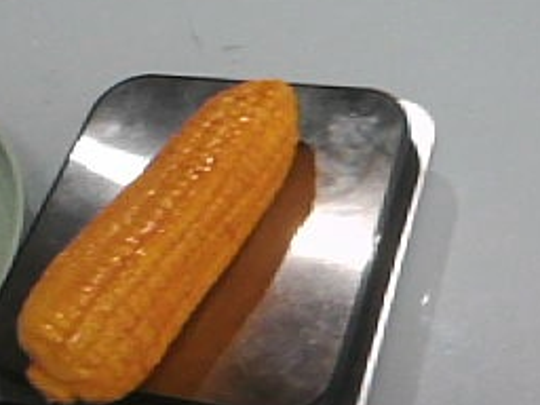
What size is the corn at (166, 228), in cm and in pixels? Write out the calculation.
Real size ≈ 13.5 cm
Opposite edges: (44, 393), (278, 80)
Size in the image = √((278 − 44)² + (393 − 80)²) = 391 px
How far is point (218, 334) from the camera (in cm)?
35.6
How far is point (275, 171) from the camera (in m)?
0.37
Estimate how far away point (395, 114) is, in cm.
40.0
